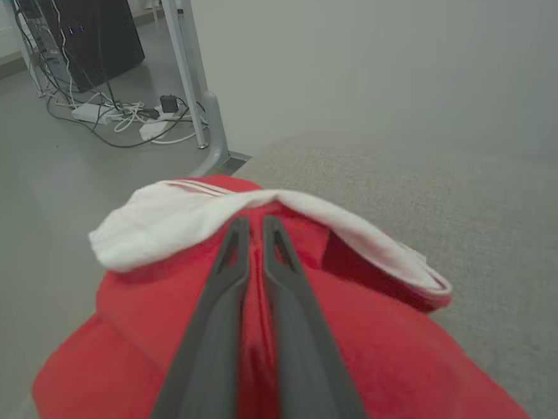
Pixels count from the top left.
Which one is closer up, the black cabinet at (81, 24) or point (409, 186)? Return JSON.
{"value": "point (409, 186)"}
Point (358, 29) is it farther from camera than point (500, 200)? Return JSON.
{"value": true}
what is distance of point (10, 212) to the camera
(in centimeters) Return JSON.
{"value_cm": 89.9}
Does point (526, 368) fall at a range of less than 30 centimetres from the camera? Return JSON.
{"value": true}
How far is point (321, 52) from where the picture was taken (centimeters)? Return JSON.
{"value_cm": 60.3}
